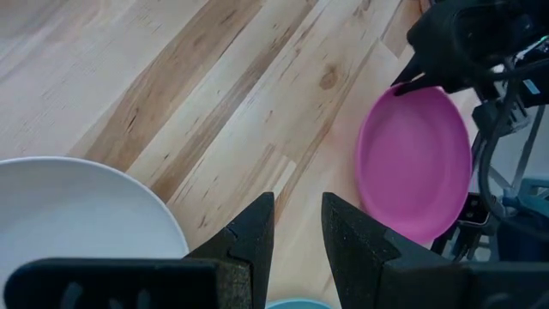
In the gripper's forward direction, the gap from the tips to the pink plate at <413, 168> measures 245 millimetres.
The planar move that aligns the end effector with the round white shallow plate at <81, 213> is 171 millimetres to the left and 65 millimetres down.
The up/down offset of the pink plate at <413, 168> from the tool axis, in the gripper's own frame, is 85 millimetres down.
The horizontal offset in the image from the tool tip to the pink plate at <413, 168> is 171 millimetres to the right.
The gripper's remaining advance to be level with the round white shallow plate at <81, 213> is 99 millimetres.
